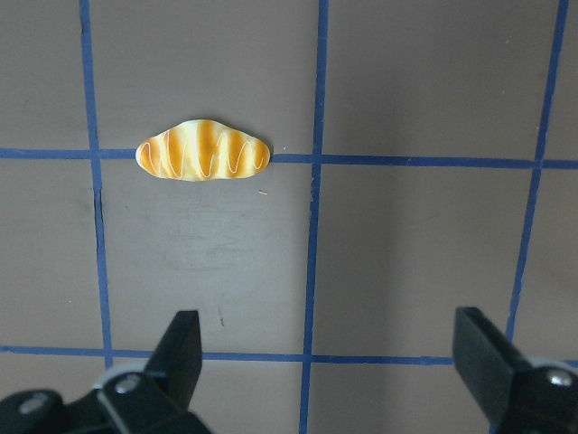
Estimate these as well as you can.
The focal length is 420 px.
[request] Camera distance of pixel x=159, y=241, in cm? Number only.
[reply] 47.2
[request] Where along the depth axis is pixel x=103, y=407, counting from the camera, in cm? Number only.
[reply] 9.2
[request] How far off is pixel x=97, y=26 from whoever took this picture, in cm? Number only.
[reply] 41.9
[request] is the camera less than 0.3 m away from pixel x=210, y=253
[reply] No.
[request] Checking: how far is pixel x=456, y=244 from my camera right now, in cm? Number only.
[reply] 47.4
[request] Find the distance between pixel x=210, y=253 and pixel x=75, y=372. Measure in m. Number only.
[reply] 0.230
